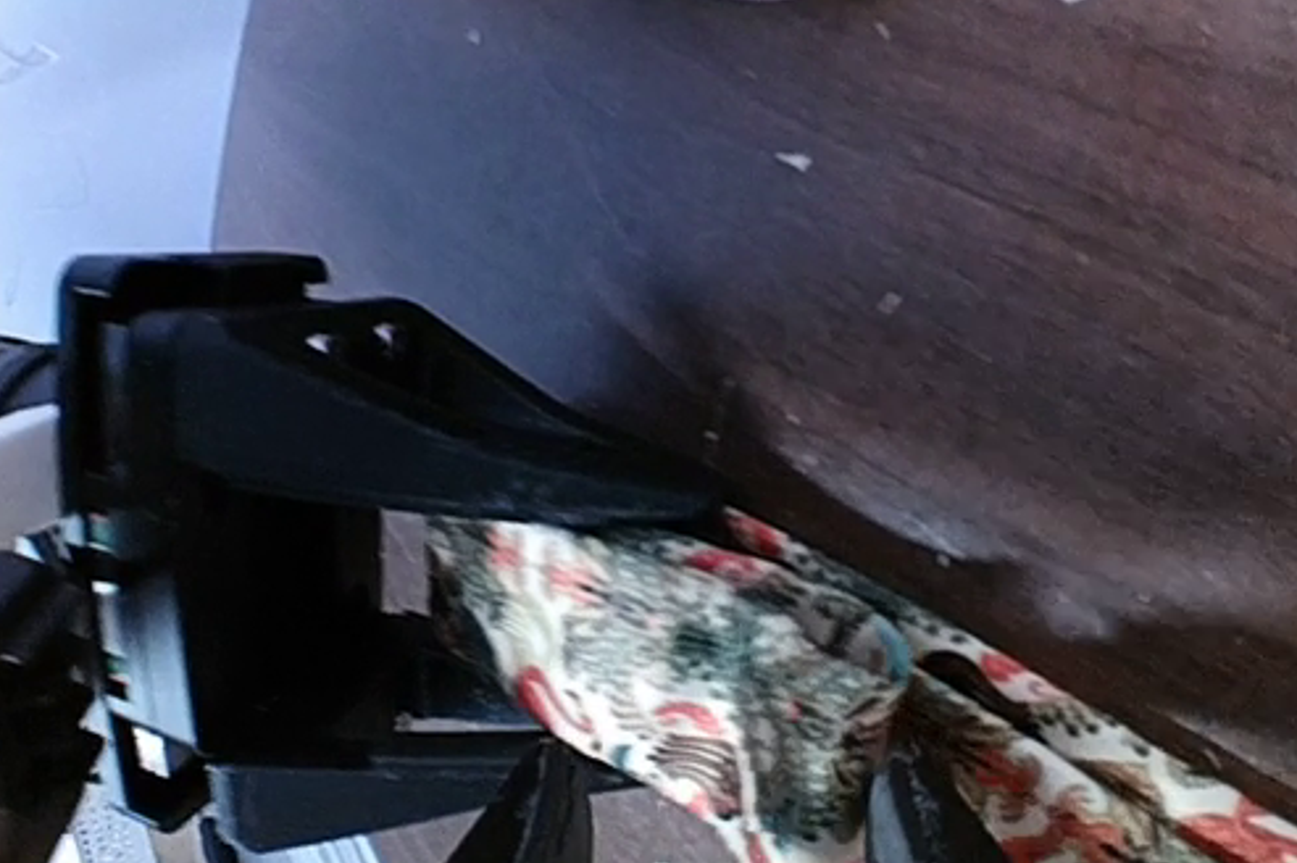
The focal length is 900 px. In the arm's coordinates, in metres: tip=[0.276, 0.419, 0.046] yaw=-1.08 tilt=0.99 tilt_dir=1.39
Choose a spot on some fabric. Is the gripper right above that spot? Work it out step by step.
Fabric: at (745, 682)
Spot straight below the gripper: (765, 767)
Offset right in the picture ≈ -0.005 m
Offset up in the picture ≈ 0.010 m
Picture right, in the arm's axes = (cos(yaw), sin(yaw)) = (cos(-1.08), sin(-1.08)) = (0.471, -0.882)
Picture up, in the arm's axes = (-sin(yaw), cos(yaw)) = (0.882, 0.471)
Move = offset right × picture right + offset up × picture up = -0.005 × (0.471, -0.882) + 0.010 × (0.882, 0.471) = (0.006, 0.009) m
Goal = tip + move = (0.276, 0.419) + (0.006, 0.009) = (0.282, 0.428) m
Length of the move = √(0.006² + 0.009²) = 0.011 m
Lined up (within 0.02 m)? 0.011 < 0.02, so yes
